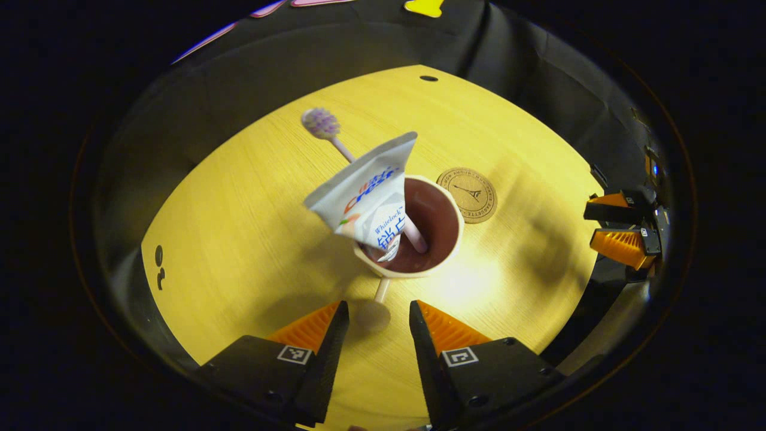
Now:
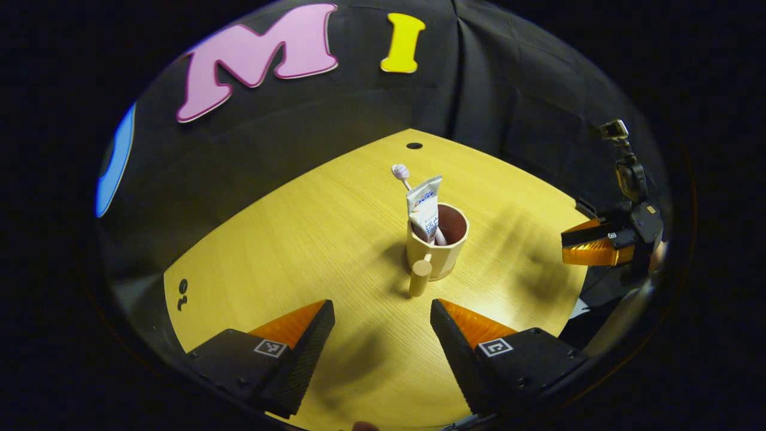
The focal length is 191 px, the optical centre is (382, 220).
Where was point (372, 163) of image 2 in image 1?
[385, 90]
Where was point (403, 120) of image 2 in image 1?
[413, 56]
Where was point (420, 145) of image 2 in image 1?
[435, 78]
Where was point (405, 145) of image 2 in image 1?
[418, 76]
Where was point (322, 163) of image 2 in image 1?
[323, 88]
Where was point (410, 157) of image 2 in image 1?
[428, 89]
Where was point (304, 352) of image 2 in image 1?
on the gripper
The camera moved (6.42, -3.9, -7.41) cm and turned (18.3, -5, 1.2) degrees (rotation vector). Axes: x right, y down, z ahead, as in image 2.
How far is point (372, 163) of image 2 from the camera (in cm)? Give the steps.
In image 1: (385, 90)
Lens distortion: too large to triangulate
Depth by eye ~ 52.3 cm
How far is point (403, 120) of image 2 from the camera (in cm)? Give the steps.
In image 1: (413, 56)
Lens distortion: too large to triangulate
Depth by eye ~ 60.4 cm
